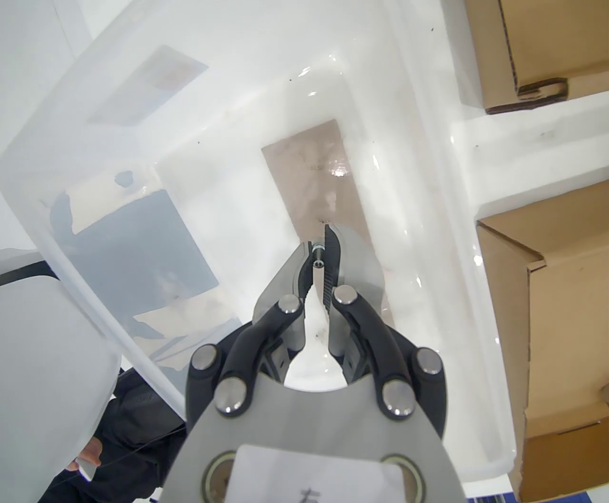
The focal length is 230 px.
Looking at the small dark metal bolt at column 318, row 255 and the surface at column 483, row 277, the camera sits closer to the small dark metal bolt at column 318, row 255.
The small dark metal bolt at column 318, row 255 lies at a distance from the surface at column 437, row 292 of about 14.0 centimeters.
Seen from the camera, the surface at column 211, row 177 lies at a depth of 18.6 centimeters.
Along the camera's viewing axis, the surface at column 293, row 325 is 8.3 centimeters out.
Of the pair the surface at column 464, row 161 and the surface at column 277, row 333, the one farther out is the surface at column 464, row 161.
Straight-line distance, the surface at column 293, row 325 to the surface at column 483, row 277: 18.5 centimeters.
